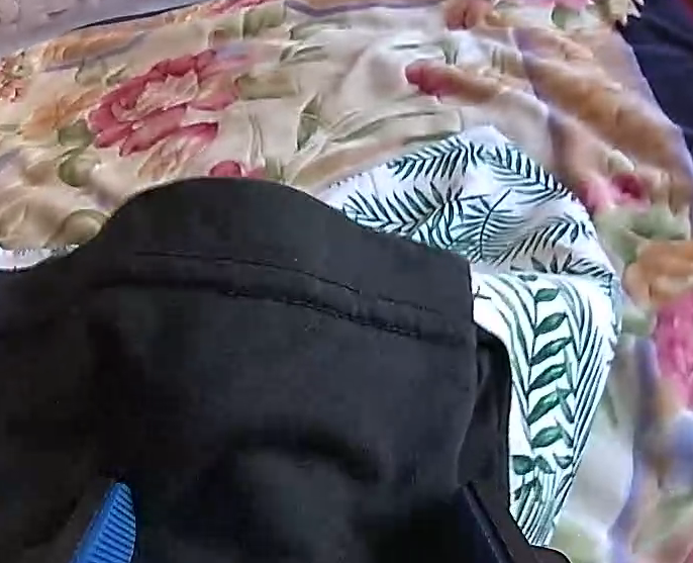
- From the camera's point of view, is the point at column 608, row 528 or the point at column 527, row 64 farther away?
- The point at column 527, row 64 is more distant.
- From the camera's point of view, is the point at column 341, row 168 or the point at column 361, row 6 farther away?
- The point at column 361, row 6 is more distant.
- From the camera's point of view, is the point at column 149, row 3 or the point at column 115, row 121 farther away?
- The point at column 149, row 3 is more distant.
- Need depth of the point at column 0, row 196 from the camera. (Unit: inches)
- It's 34.4 in away.
